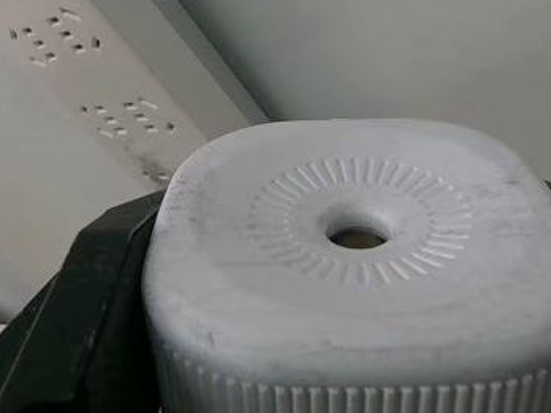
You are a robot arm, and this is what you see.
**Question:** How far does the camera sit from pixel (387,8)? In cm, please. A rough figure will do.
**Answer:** It's 22 cm away.

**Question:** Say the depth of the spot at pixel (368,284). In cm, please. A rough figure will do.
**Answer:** Estimated at 7 cm.

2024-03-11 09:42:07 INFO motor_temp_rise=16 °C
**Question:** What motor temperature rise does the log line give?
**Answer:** 16 °C

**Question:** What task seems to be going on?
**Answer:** Gripping or holding a pale ridged object

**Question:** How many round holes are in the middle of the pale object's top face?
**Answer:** There is one round hole.

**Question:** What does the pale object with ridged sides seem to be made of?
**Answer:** It seems to be made of plastic.

